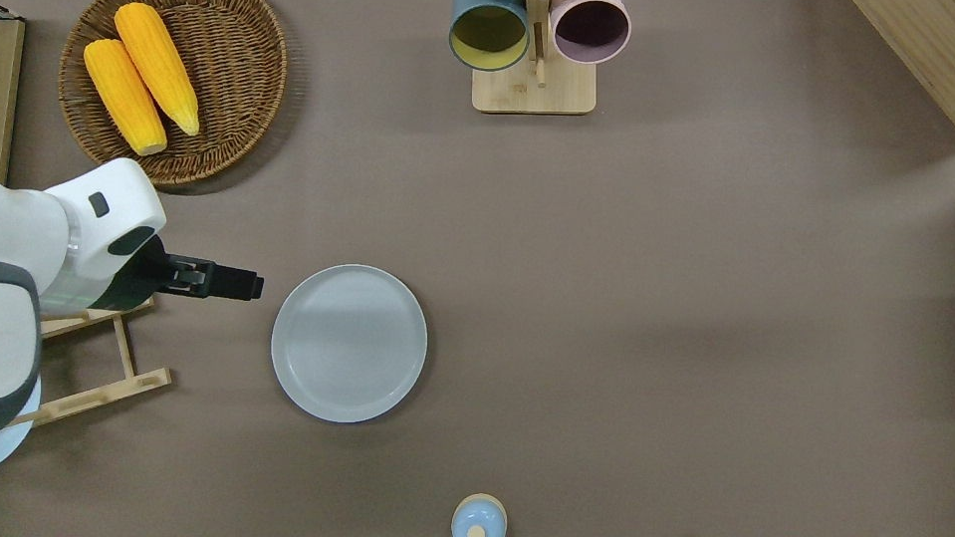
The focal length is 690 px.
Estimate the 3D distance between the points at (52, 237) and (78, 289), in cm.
4.8
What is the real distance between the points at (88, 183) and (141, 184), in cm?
3.7
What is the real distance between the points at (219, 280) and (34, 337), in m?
0.175
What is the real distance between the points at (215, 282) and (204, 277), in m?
0.012
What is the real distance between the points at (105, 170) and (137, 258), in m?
0.079
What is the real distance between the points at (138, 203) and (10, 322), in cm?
11.4
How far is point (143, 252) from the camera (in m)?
0.560
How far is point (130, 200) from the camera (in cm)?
50.8
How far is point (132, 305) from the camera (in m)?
0.569
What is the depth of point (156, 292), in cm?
60.1
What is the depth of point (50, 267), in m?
0.474
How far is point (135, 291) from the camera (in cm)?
55.9
